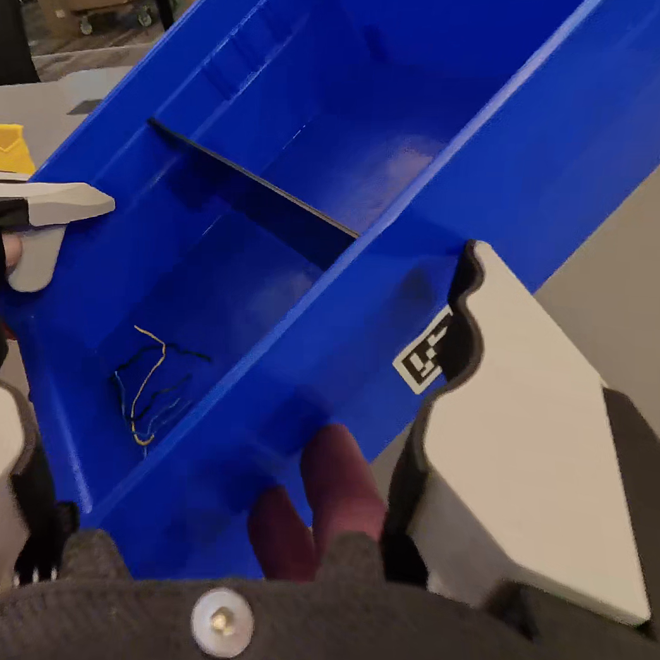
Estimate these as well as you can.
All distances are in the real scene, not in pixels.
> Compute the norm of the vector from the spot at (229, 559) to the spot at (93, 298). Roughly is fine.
19 cm.
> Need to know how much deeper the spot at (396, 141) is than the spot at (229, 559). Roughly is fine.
12 cm.
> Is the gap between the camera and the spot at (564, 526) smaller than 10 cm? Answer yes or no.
Yes.
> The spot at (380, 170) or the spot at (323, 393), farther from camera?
The spot at (380, 170).
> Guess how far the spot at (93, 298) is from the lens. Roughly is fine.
28 cm.
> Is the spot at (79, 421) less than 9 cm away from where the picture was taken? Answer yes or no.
No.
